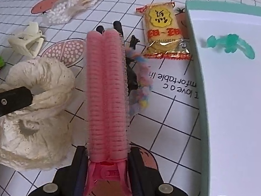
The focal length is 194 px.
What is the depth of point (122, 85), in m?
0.113
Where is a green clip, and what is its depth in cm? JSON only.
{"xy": [231, 43], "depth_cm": 18.5}
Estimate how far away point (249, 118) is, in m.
0.153
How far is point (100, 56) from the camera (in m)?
0.115
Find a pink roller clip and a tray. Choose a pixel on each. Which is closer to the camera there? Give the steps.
Pink roller clip: at (107, 96), depth ≈ 11.1 cm
Tray: at (199, 67), depth ≈ 16.6 cm
Depths: 11.1 < 16.6
Answer: pink roller clip
